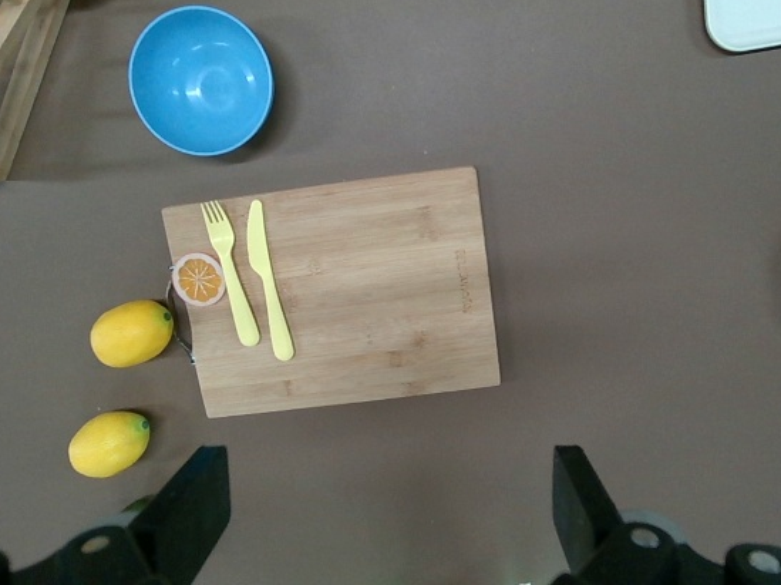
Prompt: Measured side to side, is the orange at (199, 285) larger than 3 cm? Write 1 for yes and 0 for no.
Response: 1

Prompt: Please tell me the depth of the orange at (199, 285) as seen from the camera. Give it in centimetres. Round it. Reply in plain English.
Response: Estimated at 58 cm.

